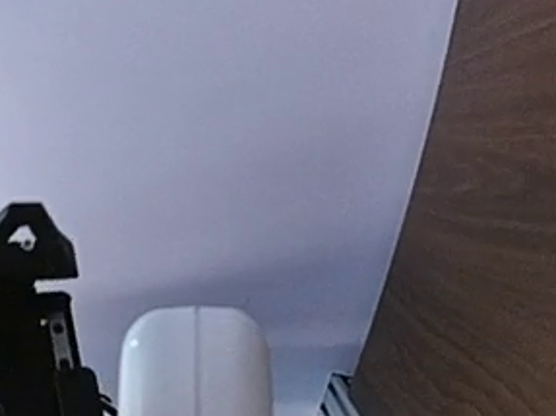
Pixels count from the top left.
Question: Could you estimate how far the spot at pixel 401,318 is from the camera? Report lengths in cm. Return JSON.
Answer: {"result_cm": 67.7}

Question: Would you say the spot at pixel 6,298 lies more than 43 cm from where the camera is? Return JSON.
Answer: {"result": false}

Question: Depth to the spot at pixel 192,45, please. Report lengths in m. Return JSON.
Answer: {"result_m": 0.753}

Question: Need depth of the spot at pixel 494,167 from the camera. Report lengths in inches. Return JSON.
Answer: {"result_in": 21.9}

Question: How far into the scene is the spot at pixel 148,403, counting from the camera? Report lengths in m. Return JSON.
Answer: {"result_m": 0.066}

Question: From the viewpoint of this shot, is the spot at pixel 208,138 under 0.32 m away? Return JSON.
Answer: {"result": false}

